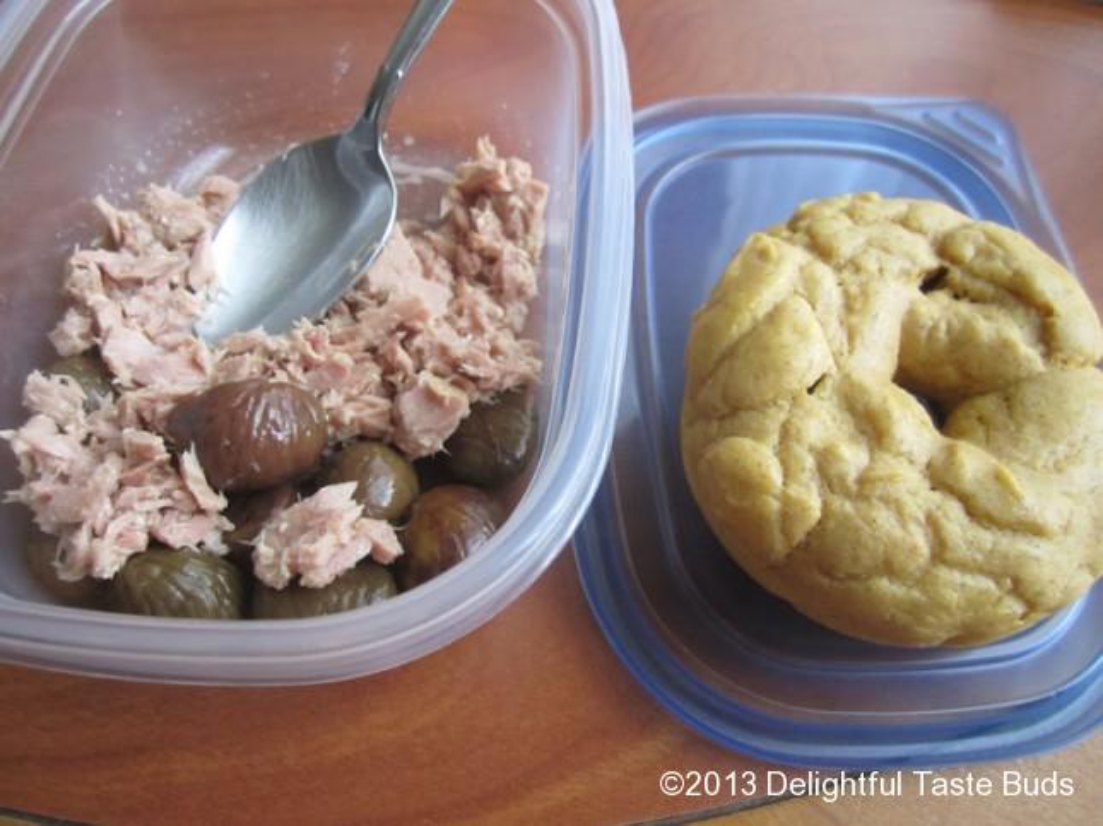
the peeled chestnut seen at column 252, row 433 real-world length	2.9cm
